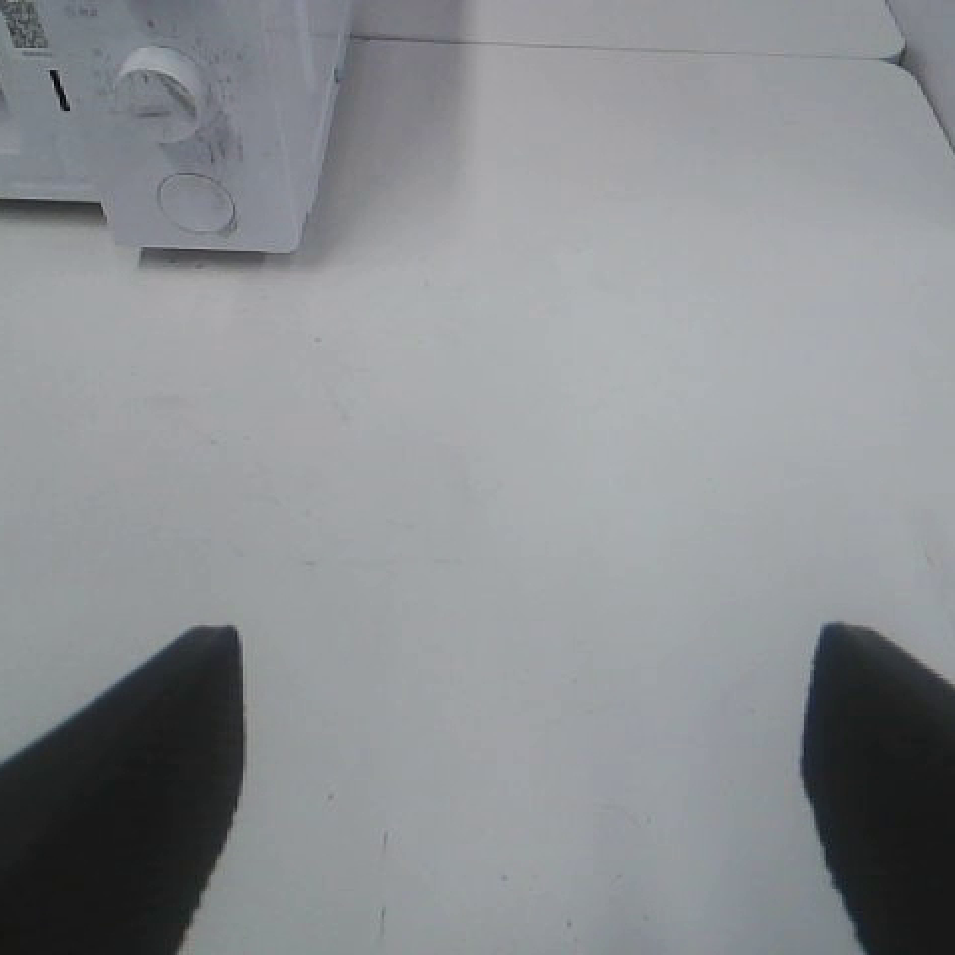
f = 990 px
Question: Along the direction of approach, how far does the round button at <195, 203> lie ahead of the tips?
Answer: 39.9 centimetres

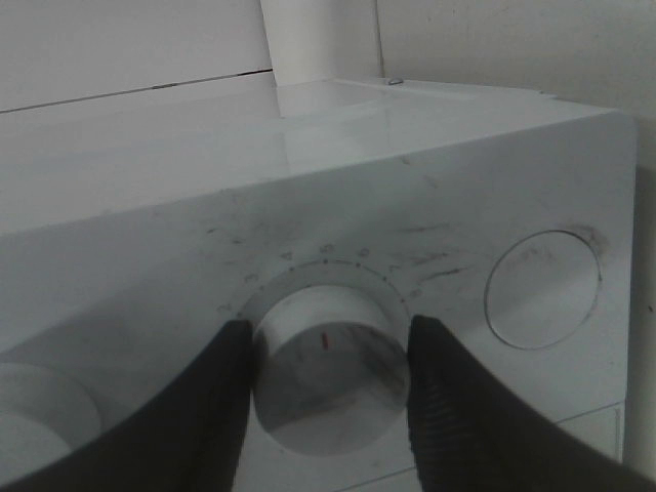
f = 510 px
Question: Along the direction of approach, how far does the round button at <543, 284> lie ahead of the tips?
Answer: 2.4 centimetres

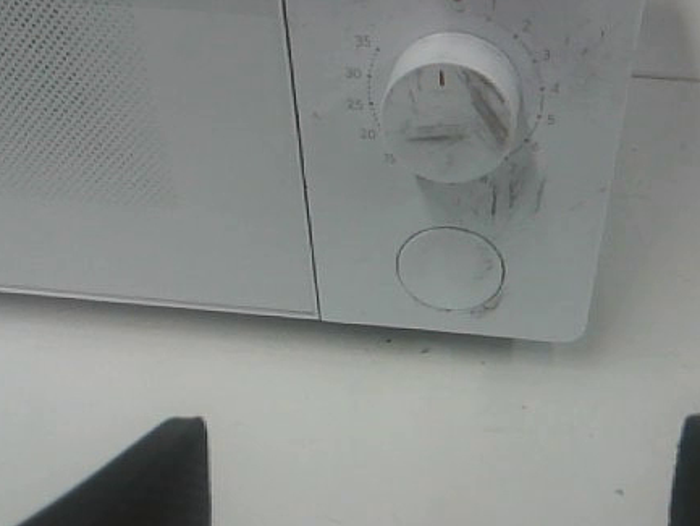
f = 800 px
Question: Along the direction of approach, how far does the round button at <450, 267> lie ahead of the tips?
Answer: 14.5 centimetres

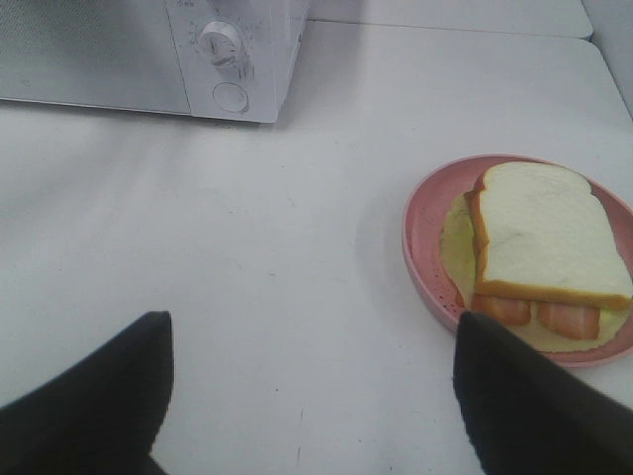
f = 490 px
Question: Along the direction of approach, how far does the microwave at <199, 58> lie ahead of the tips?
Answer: 39.6 centimetres

